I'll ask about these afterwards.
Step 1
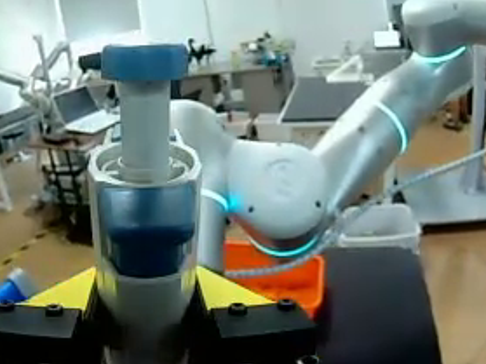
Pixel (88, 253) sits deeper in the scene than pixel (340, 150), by 68 inches.
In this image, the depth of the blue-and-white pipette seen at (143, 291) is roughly 4 inches.
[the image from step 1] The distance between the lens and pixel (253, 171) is 15 inches.
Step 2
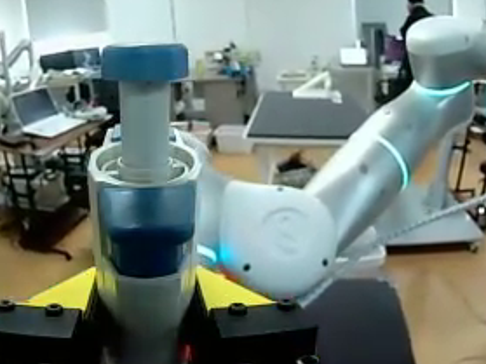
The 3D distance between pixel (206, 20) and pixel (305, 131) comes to 145 inches.
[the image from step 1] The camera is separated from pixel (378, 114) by 19 inches.
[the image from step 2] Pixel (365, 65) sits 185 inches from the camera.
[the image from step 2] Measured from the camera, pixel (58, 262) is 79 inches away.
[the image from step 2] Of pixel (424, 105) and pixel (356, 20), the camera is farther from pixel (356, 20).
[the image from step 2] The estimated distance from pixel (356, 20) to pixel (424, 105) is 195 inches.
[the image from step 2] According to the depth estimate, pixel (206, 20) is 191 inches from the camera.
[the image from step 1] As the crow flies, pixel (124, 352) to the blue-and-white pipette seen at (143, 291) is 1 inch.
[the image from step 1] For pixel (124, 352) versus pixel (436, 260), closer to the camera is pixel (124, 352).
